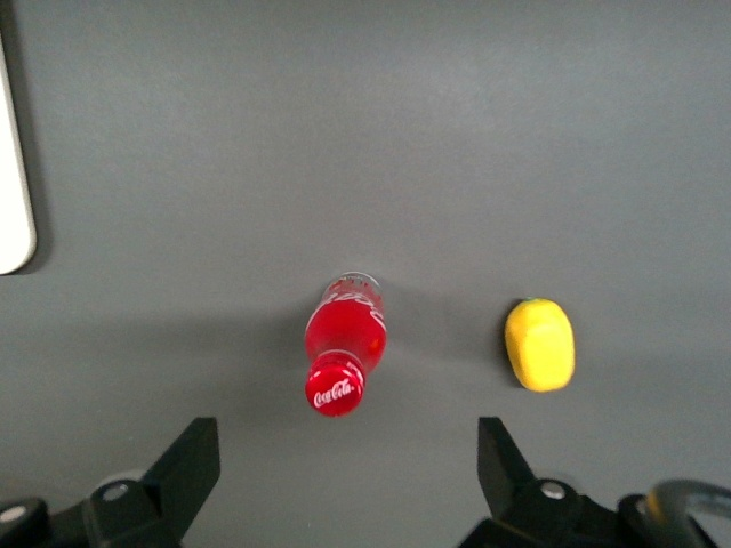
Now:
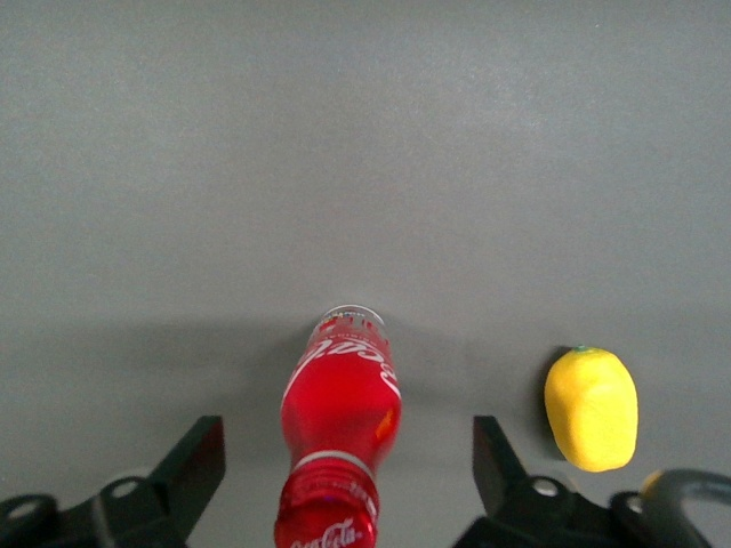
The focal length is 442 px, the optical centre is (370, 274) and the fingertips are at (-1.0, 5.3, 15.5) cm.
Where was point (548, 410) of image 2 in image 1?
[507, 348]
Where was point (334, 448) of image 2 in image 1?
[336, 351]
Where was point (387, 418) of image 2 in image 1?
[375, 342]
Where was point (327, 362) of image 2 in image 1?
[333, 305]
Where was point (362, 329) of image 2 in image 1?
[360, 287]
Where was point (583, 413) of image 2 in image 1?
[529, 347]
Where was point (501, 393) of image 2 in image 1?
[471, 336]
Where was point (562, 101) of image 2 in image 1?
[511, 107]
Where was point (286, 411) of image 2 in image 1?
[306, 337]
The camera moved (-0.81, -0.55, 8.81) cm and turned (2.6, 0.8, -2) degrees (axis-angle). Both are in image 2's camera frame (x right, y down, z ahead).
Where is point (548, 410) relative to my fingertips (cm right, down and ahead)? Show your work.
Match in image 1: (507, 348)
Lens distortion: small
Without the rotation = (507, 348) rotated by (-2.6, -0.8, 2) degrees = (498, 373)
Shift in x = 498 - 548 = -50 px
Pixels from centre = 498 - 370 = 128 px
Depth = (focal length * move right - pixels from centre * move ahead) / shift = (442 * (-0.81) - 128 * 8.81) / (-50) = (-358.02 - 1127.68) / (-50) = -1485.7 / (-50) = 29.7 cm
Right of the camera: about 12.1 cm
Down from the camera: about 9.3 cm
From the fingertips = (right, down, depth) - fingertips = (12.1, 9.3, 29.7) - (-1.0, 5.3, 15.5) = (13.1, 4.0, 14.2) cm
Is that point where the fingertips would close? no
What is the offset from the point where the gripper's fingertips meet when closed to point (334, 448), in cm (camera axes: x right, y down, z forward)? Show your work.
Match in image 1: (336, 351)
Lens distortion: small
Without the rotation = (336, 351) rotated by (-2.6, -0.8, 2) degrees = (326, 371)
Shift in y = 371 - 448 = -77 px
Pixels from centre = 371 - 274 = 97 px
Depth = (focal length * move down - pixels from centre * move ahead) / shift = (442 * (-0.55) - 97 * 8.81) / (-77) = (-243.1 - 854.57) / (-77) = -1097.67 / (-77) = 14.3 cm
Right of the camera = (x - centre x) * depth / focal length = (334 - 370) * 14.3 / 442 = -1.2 cm
Down from the camera = (y - centre y) * depth / focal length = (448 - 274) * 14.3 / 442 = 5.6 cm
From the fingertips = (right, down, depth) - fingertips = (-1.2, 5.6, 14.3) - (-1.0, 5.3, 15.5) = (-0.2, 0.3, -1.2) cm
Is that point where the fingertips would close? yes
